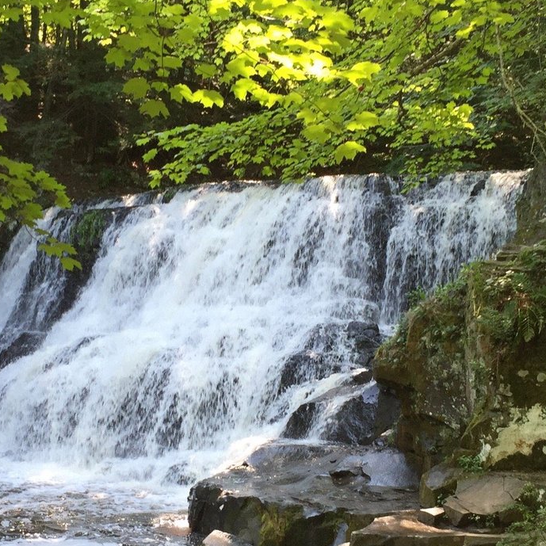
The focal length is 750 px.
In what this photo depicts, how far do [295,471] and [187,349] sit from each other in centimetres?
434

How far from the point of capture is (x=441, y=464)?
280 inches

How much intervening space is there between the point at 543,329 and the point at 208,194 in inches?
418

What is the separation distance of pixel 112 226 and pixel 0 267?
403cm

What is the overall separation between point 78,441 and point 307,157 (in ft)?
23.9

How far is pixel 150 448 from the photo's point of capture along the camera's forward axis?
11072 millimetres

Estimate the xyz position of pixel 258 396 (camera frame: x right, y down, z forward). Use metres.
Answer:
(-0.21, 1.82, 10.85)

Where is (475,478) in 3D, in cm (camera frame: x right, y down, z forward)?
(177, 181, 659)

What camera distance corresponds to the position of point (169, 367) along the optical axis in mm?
11726

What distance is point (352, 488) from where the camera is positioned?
25.0 ft

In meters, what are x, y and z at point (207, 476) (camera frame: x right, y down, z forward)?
(-0.83, 2.59, 9.27)

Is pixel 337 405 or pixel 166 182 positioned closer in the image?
pixel 337 405

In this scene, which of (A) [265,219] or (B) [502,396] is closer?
(B) [502,396]

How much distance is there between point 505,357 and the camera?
22.4 feet

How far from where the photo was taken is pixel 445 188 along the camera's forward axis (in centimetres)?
1334

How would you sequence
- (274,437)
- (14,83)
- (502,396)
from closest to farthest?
1. (14,83)
2. (502,396)
3. (274,437)

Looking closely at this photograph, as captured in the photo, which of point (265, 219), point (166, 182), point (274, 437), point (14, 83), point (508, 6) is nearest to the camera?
point (14, 83)

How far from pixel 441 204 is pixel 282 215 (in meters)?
2.95

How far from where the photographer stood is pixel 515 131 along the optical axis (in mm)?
18044

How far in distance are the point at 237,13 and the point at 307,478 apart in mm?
5376

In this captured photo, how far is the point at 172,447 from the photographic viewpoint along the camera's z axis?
10975mm

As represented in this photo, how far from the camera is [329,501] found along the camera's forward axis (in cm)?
725

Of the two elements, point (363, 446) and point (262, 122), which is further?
point (363, 446)
